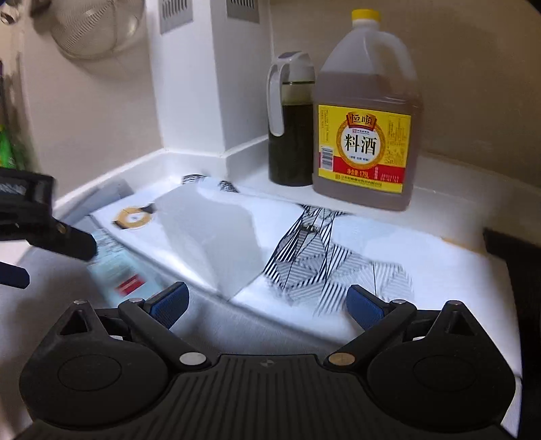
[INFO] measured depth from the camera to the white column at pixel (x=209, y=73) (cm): 29.1
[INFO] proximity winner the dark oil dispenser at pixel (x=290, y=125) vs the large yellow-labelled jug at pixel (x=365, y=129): large yellow-labelled jug
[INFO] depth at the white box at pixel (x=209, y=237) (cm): 16.0
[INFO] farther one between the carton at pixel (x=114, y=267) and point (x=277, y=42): point (x=277, y=42)
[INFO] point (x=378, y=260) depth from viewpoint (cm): 19.0
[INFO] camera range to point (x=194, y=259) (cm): 18.6
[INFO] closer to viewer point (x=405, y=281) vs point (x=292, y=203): point (x=405, y=281)
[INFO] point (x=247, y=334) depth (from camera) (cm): 15.7
